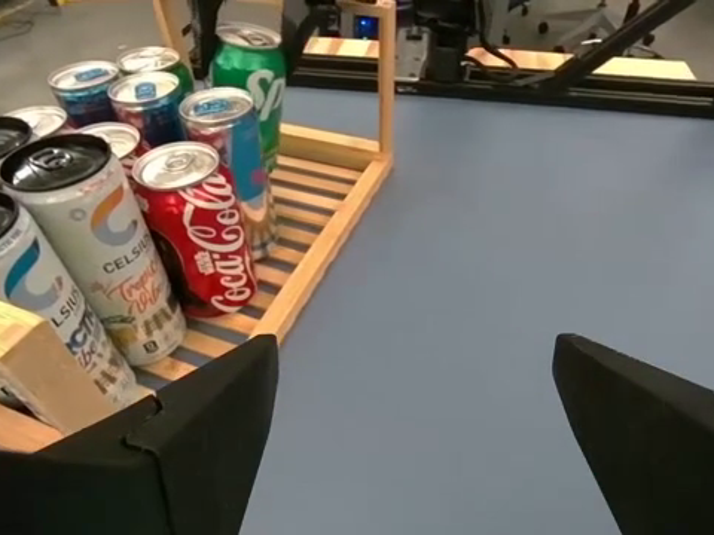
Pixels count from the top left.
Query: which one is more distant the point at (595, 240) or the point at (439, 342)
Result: The point at (595, 240)
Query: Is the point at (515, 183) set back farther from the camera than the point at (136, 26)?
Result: No
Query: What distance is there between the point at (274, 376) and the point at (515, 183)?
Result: About 17.9 in
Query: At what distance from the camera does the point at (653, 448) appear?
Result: About 2.9 in
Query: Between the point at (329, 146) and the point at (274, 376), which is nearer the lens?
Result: The point at (274, 376)
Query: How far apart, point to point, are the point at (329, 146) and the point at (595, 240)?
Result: About 11.2 in
